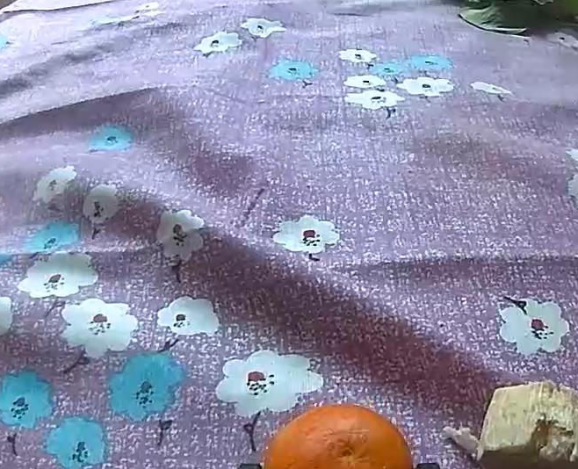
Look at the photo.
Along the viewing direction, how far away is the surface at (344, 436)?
11 centimeters
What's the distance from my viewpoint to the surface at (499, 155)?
21 centimeters
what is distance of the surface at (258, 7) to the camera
37 centimeters
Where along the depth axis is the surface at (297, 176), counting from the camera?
21 centimeters
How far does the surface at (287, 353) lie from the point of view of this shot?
15 centimeters
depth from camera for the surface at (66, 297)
17 centimeters
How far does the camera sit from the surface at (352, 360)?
14 centimeters
